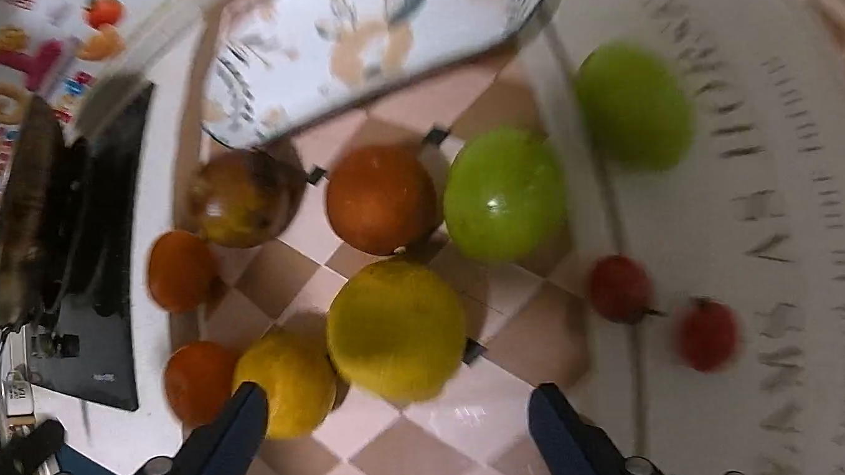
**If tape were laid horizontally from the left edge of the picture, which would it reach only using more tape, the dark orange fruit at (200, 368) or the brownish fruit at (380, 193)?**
The brownish fruit.

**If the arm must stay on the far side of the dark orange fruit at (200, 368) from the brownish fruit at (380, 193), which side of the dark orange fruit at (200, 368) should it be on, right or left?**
Left.

